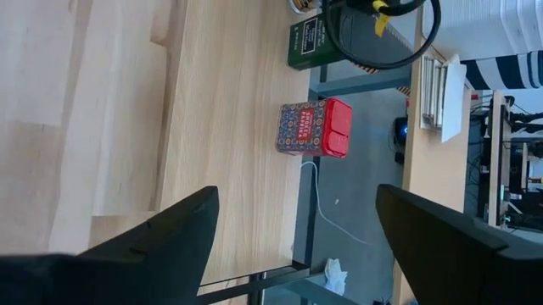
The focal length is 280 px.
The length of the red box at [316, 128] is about 9.1 cm.
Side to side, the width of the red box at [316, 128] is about 6.3 cm.
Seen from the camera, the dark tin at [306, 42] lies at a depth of 35.0 cm.
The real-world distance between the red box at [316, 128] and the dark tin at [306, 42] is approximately 11.7 cm.
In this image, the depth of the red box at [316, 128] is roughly 31.8 cm.
